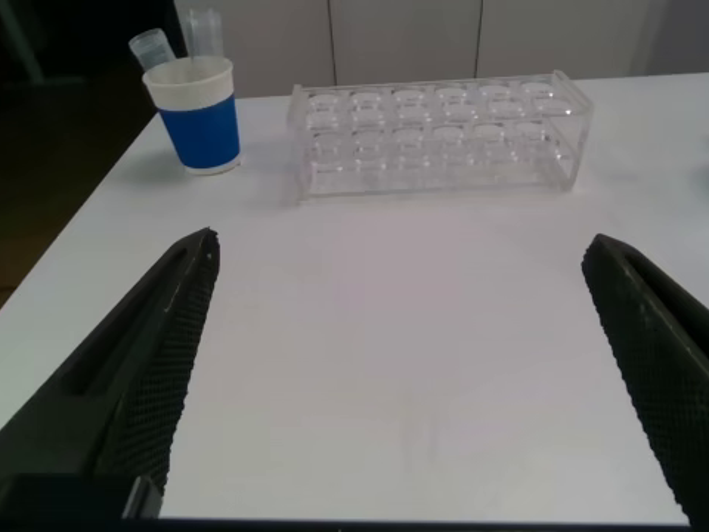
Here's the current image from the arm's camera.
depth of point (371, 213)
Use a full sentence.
Point (371, 213) has a depth from the camera of 39.5 centimeters.
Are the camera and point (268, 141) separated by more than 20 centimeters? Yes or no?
Yes.
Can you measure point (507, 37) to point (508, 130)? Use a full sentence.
The distance from point (507, 37) to point (508, 130) is 101.0 centimeters.
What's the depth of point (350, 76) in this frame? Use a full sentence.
The camera is separated from point (350, 76) by 137.2 centimeters.
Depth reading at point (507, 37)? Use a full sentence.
The camera's distance to point (507, 37) comes out to 122.6 centimeters.
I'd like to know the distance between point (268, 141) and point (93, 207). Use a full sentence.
distance from point (268, 141) to point (93, 207) is roughly 18.2 centimeters
